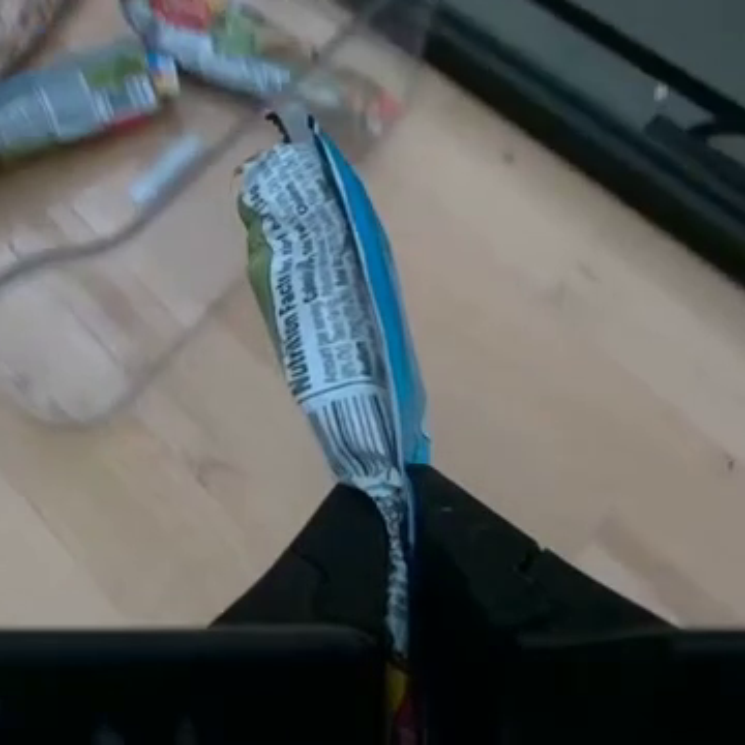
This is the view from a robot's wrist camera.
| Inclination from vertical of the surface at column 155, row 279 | 90° |
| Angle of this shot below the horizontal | 66° |
